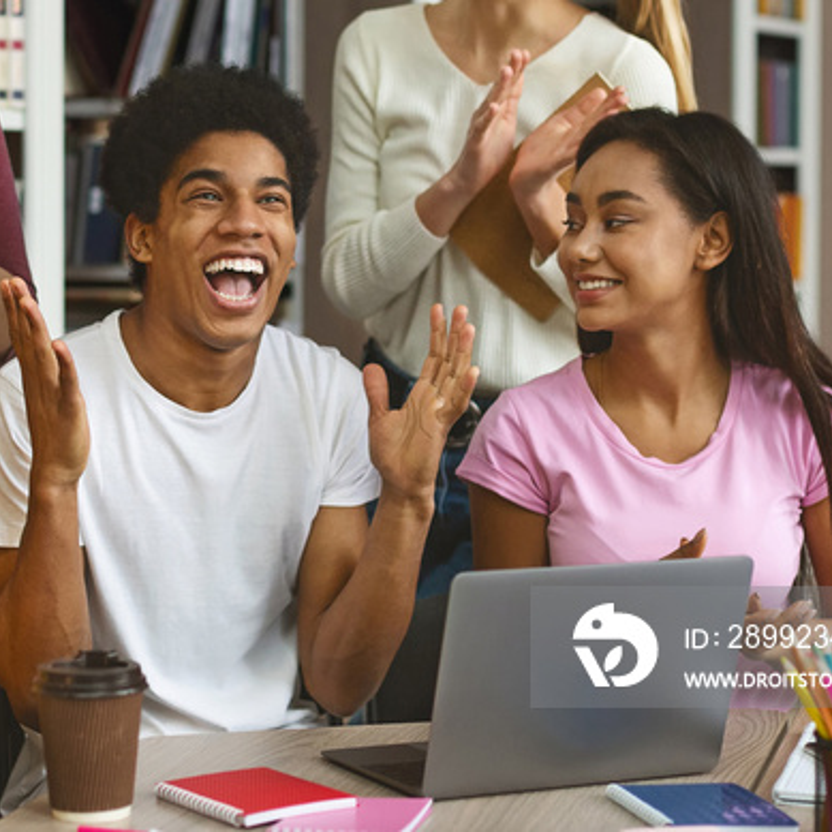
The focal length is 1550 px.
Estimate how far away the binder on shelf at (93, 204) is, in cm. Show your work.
Edge pixels: (97, 136), (96, 270)
Physical span ≈ 31.9 cm
Span in pixels = √((97 - 96)² + (270 - 136)²) = 134 px
Distance from the camera = focal length · physical span / span in pixels = 1550 · 31.9 / 134 = 369.0 cm
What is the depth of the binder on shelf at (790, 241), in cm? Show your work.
Edge pixels: (791, 192), (794, 279)
Physical span ≈ 24.1 cm
Span in pixels = √((794 - 791)² + (279 - 192)²) = 87 px
Distance from the camera = focal length · physical span / span in pixels = 1550 · 24.1 / 87 = 429.4 cm
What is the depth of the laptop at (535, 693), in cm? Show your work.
Edge pixels: (322, 753), (725, 728)
Physical span ≈ 33.9 cm
Span in pixels = √((725 - 322)² + (753 - 728)²) = 404 px
Distance from the camera = focal length · physical span / span in pixels = 1550 · 33.9 / 404 = 130.1 cm
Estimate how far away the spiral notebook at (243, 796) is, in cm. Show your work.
Edge pixels: (155, 788), (356, 800)
Physical span ≈ 16.5 cm
Span in pixels = √((356 - 155)² + (800 - 788)²) = 201 px
Distance from the camera = focal length · physical span / span in pixels = 1550 · 16.5 / 201 = 127.2 cm
